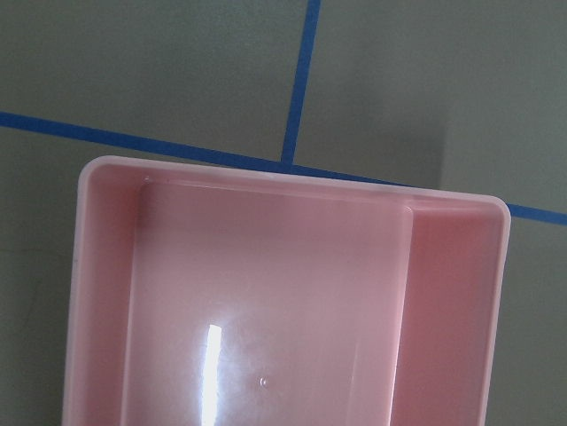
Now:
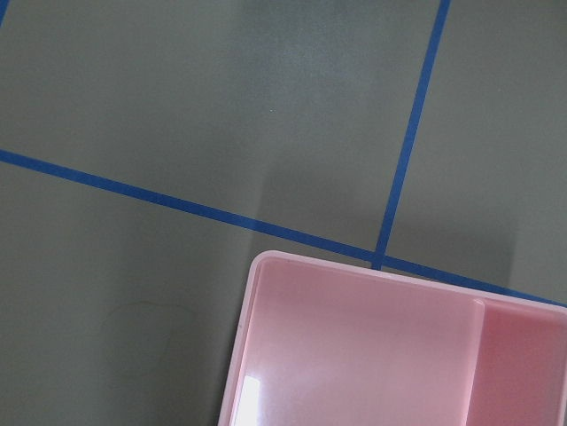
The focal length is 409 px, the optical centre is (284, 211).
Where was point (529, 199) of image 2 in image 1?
[459, 83]
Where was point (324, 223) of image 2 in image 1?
[214, 131]
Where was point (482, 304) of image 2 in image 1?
[410, 211]
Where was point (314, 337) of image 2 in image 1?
[215, 270]
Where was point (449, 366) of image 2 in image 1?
[377, 284]
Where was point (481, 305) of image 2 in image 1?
[409, 212]
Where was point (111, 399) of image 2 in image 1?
out of view
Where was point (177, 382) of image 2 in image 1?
[52, 340]
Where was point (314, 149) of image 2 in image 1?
[192, 37]
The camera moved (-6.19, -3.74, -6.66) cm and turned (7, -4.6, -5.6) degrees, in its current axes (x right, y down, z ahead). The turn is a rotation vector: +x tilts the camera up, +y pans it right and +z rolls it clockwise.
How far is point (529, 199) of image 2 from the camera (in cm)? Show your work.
In image 1: (459, 83)
Lens distortion: small
Corrected for the turn = (459, 83) rotated by (-7, 4.6, 5.6) degrees = (503, 151)
Disparity in y = 151 - 199 = -48 px
Pixels from centre = 151 - 211 = -60 px
Depth = (focal length * move down - pixels from centre * move ahead) / disparity = (409 * (-3.74) - (-60) * (-6.66)) / (-48) = (-1529.66 - 399.6) / (-48) = -1929.26 / (-48) = 40.2 cm
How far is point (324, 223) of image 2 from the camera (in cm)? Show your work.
In image 1: (214, 131)
Lens distortion: small
Corrected for the turn = (214, 131) rotated by (-7, 4.6, 5.6) degrees = (254, 178)
Disparity in x = 254 - 324 = -70 px
Pixels from centre = 254 - 284 = -30 px
Depth = (focal length * move right - pixels from centre * move ahead) / disparity = (409 * (-6.19) - (-30) * (-6.66)) / (-70) = (-2531.71 - 199.8) / (-70) = -2731.51 / (-70) = 39.0 cm
